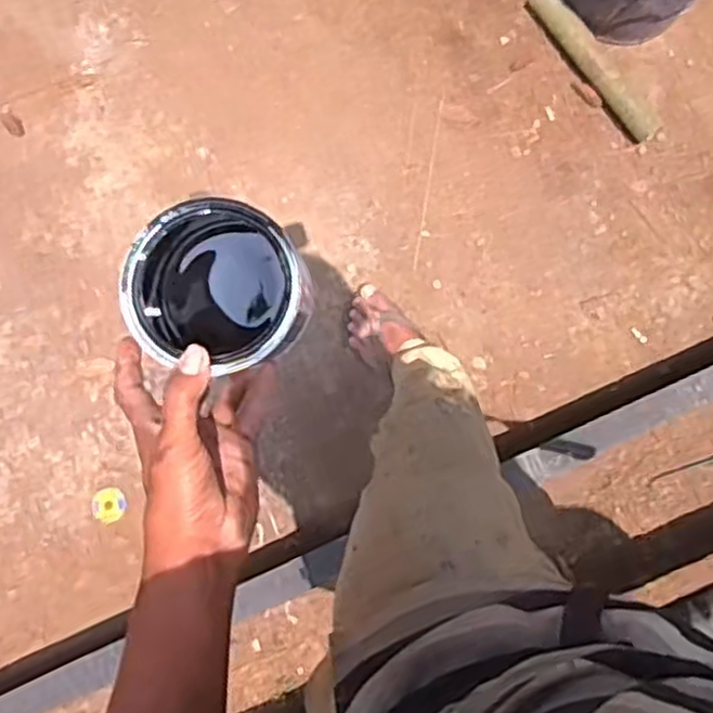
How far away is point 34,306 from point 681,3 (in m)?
1.24

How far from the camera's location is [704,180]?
1.33m

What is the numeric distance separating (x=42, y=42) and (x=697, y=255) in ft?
4.18

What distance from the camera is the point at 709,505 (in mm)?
1309

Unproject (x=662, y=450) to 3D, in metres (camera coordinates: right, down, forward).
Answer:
(0.523, 0.152, 1.304)

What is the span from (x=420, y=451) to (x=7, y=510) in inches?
36.08

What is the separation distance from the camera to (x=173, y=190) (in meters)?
1.39

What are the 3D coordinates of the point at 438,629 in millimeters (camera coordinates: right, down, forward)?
(61, 187, 578)

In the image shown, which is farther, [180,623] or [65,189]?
[65,189]

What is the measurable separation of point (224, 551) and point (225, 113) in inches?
41.50

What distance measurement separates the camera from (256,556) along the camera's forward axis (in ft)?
4.41

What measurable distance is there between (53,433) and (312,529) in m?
0.47

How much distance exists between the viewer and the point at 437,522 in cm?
67.2

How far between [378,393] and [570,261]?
16.21 inches

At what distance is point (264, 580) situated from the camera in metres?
1.29

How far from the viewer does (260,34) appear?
1.38 metres

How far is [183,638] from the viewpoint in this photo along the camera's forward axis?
0.46m

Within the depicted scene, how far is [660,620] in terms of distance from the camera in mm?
583

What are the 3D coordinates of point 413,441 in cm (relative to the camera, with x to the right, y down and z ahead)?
(6.0, 7.9, 78.6)
